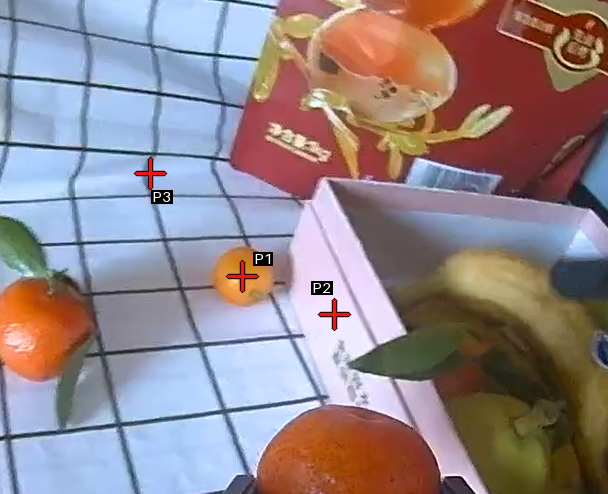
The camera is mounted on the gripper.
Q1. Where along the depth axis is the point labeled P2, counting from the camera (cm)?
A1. 30.2cm

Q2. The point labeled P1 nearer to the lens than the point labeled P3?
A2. yes

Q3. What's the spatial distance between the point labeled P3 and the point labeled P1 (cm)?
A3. 11.7cm

